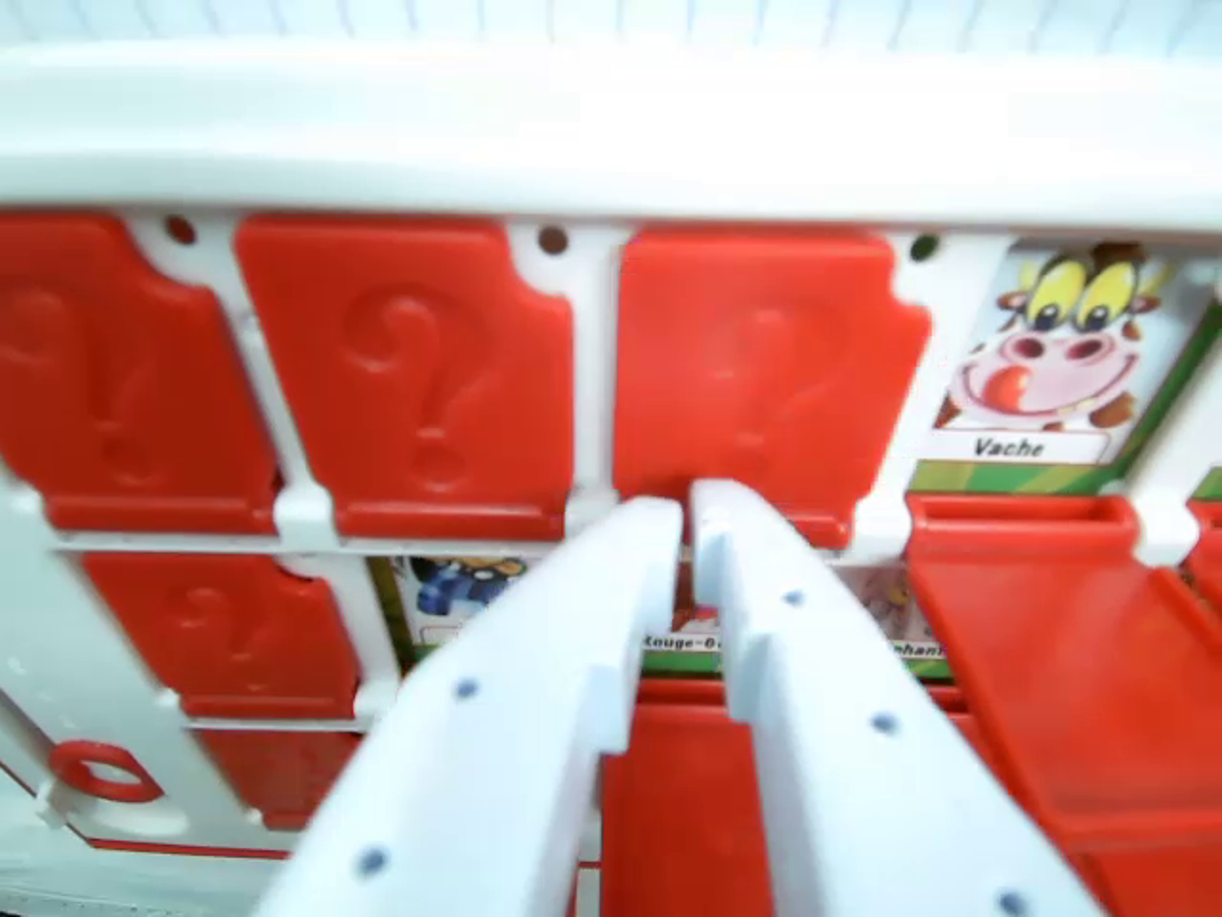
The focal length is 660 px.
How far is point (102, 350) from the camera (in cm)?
6.0
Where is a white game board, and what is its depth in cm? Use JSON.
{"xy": [573, 134], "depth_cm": 4.8}
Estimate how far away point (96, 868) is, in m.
0.140
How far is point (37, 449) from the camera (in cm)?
6.7
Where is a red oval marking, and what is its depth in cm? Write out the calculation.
Position in the image: (105, 770)
Edge pixels: (51, 759), (155, 782)
Size in the image = √((155 − 51)² + (782 − 759)²) = 107 px
True size ≈ 1.7 cm
Distance = focal length × true size ÷ size in the image = 660 × 1.7 ÷ 107 = 10.5 cm
